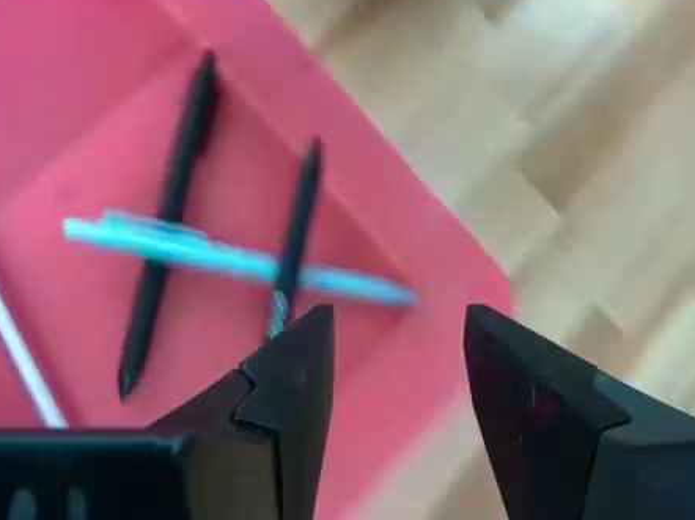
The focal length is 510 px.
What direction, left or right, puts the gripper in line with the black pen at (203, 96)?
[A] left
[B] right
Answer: [A] left
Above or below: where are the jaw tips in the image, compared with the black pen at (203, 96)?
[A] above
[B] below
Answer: [B] below
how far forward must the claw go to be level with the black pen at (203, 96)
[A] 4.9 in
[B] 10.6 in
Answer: [A] 4.9 in
